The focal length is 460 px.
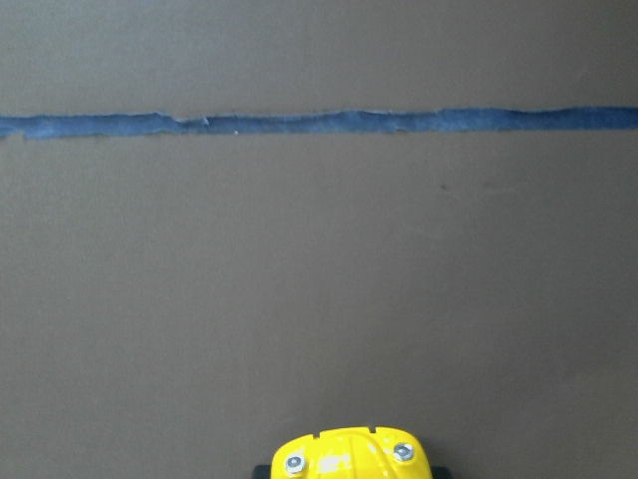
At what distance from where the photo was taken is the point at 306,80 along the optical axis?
0.589ft

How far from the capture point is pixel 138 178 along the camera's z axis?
0.171 metres

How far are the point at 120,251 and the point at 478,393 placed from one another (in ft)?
0.450

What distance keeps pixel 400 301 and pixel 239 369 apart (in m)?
0.062

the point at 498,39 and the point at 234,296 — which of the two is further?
the point at 498,39

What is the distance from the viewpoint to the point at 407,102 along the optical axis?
0.180m

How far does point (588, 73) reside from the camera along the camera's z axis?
186 mm

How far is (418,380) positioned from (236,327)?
6.7 cm

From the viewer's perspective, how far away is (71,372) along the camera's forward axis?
159mm

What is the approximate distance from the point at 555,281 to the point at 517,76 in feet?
0.269

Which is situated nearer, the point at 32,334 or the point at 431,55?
the point at 32,334

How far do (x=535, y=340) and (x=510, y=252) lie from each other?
0.108 feet

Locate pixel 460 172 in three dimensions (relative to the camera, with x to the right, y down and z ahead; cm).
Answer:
(5.3, -2.7, 17.6)

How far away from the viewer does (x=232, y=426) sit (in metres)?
0.158

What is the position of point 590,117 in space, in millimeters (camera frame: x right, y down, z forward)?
(107, -49, 183)

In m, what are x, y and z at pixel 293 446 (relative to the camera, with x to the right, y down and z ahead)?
(-0.008, 0.062, 0.141)

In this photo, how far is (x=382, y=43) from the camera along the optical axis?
184 mm

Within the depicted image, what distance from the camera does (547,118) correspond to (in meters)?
0.182

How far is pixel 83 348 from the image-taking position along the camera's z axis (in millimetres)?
160

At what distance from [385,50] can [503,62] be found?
48mm
